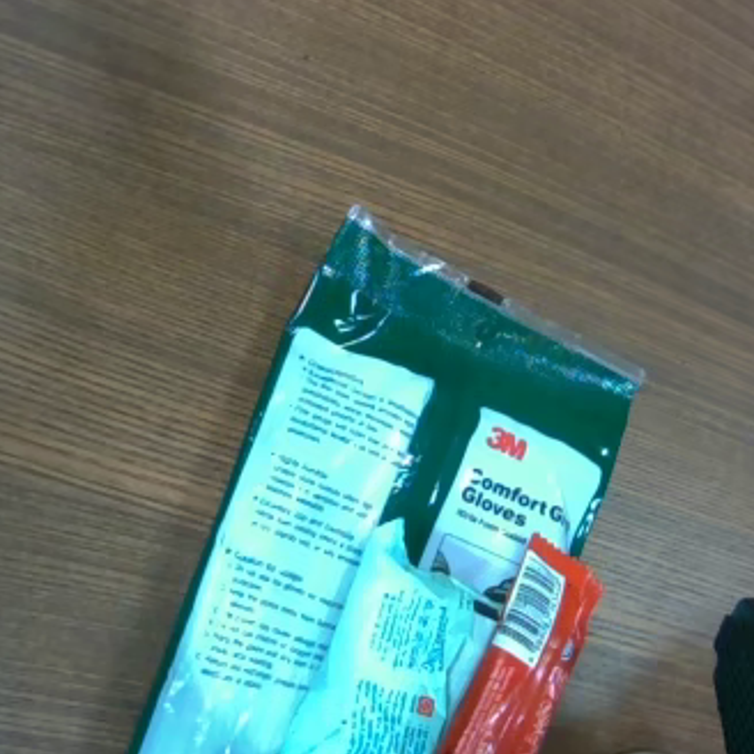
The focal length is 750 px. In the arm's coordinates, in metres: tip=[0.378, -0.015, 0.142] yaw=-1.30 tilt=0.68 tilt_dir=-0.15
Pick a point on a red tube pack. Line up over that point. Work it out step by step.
Red tube pack: at (502, 718)
Going straight down, the gripper lands at: (173, 557)
Error right in the image ≈ 0.090 m
Error up in the image ≈ -0.044 m
Image right, in the arm's axes = (cos(yaw), sin(yaw)) = (cos(-1.30), sin(-1.30)) = (0.267, -0.964)
Image up, in the arm's axes = (-sin(yaw), cos(yaw)) = (0.964, 0.267)
Move = error right · image right + error up · image up = 0.090 · (0.267, -0.964) + (-0.044) · (0.964, 0.267) = (-0.018, -0.099) m
New position = tip + move = (0.378, -0.015) + (-0.018, -0.099) = (0.360, -0.114) m
Distance to move = √((-0.018)² + (-0.099)²) = 0.101 m
Lined up before moving (within 0.02 m)? 0.101 ≥ 0.02, so no
